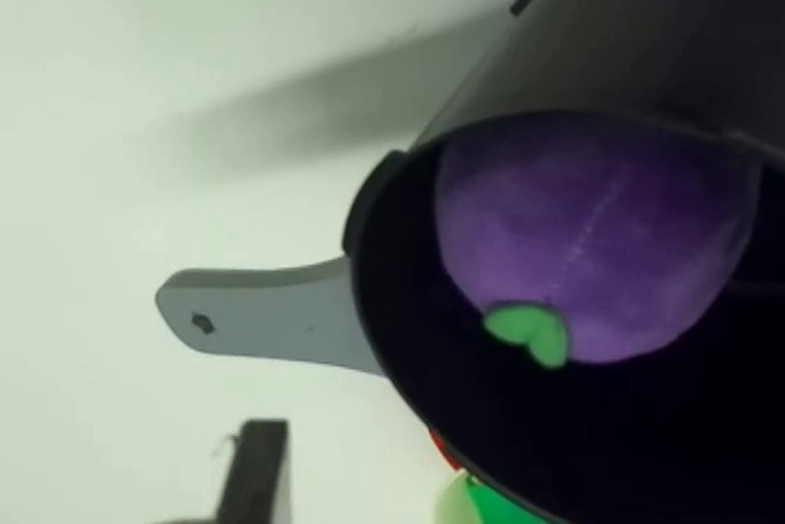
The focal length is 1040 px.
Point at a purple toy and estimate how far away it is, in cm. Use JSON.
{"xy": [596, 210], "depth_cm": 18.2}
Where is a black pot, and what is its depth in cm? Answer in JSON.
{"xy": [736, 33], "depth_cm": 16.8}
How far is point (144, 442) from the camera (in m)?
0.44
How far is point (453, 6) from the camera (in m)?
0.26
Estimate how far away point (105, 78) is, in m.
0.32
